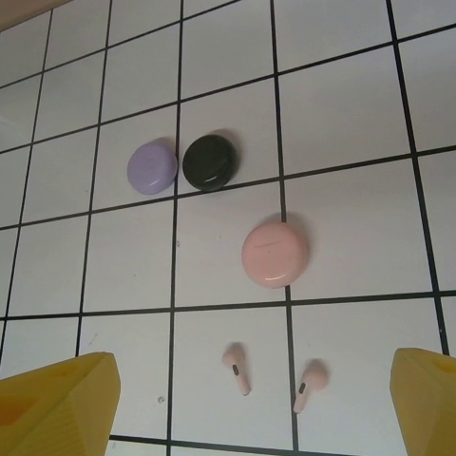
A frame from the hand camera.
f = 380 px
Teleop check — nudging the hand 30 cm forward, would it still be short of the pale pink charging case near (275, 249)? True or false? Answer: False
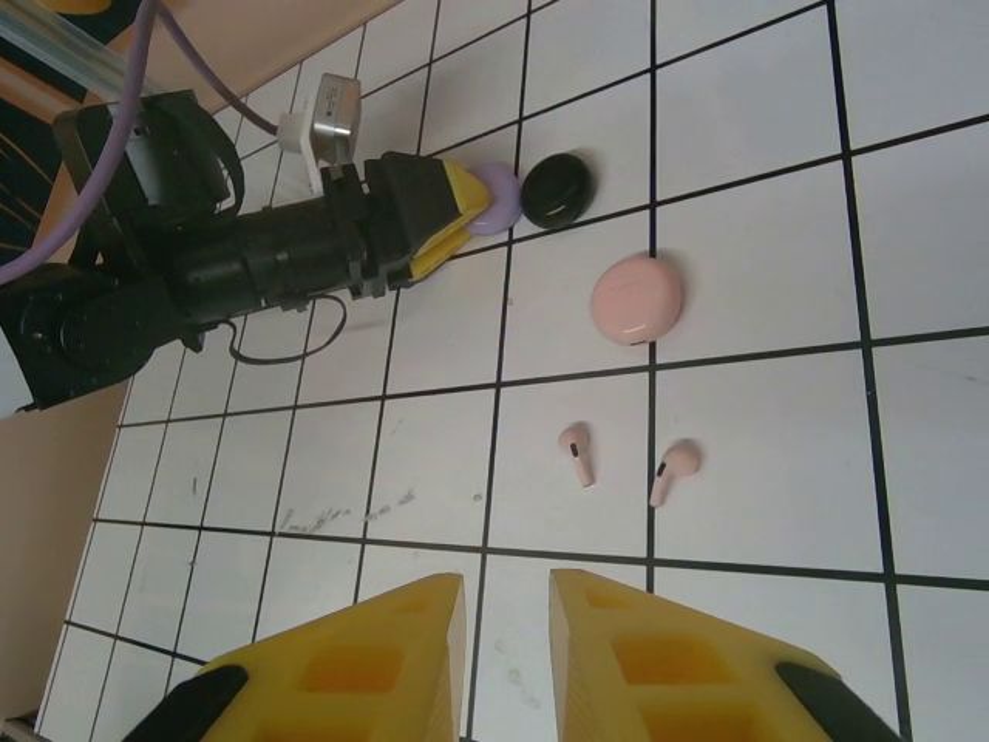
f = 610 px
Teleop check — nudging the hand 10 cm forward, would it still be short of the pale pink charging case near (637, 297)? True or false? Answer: True
